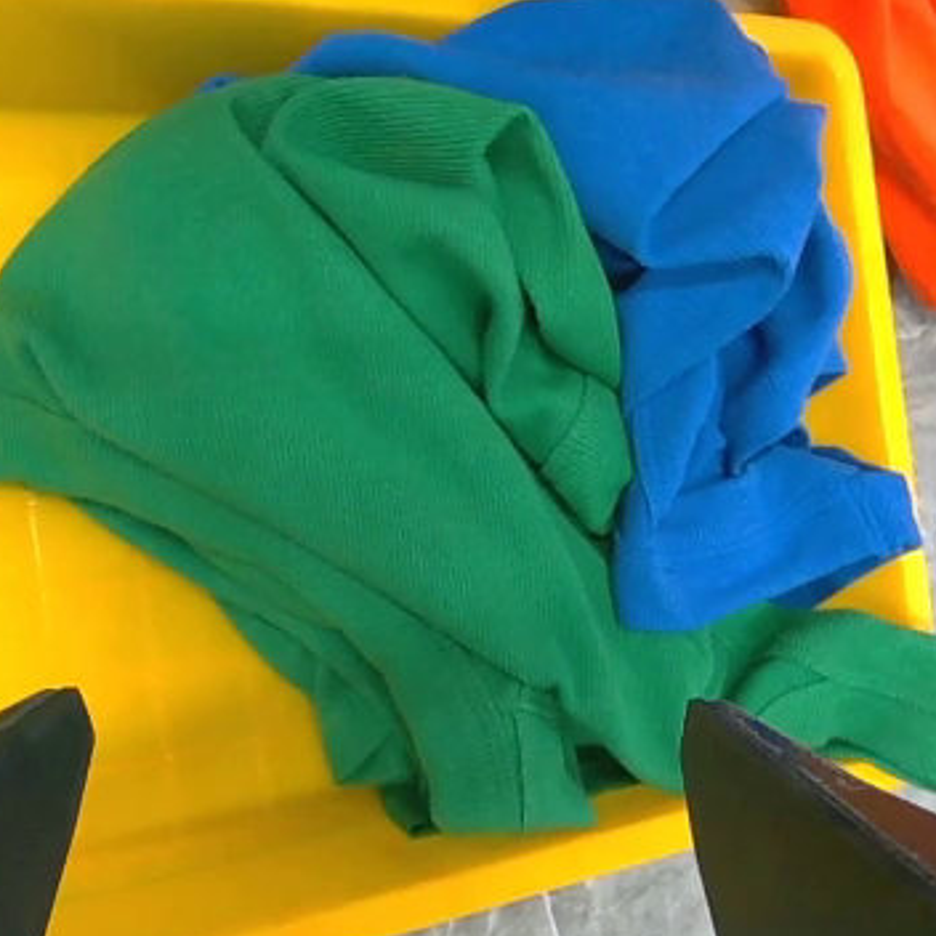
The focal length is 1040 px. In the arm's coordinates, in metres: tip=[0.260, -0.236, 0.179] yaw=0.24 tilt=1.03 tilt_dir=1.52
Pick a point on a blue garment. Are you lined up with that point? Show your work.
Blue garment: pixel (684, 142)
Spot straight below the gripper: (155, 697)
Offset right in the picture ≈ 0.106 m
Offset up in the picture ≈ 0.141 m
Picture right, in the arm's axes = (cos(yaw), sin(yaw)) = (cos(0.24), sin(0.24)) = (0.971, 0.238)
Picture up, in the arm's axes = (-sin(yaw), cos(yaw)) = (-0.238, 0.971)
Move = offset right × picture right + offset up × picture up = 0.106 × (0.971, 0.238) + 0.141 × (-0.238, 0.971) = (0.069, 0.162) m
Target = tip + move = (0.260, -0.236) + (0.069, 0.162) = (0.329, -0.074) m
Distance to move = √(0.069² + 0.162²) = 0.176 m
Lined up (within 0.02 m)? 0.176 ≥ 0.02, so no
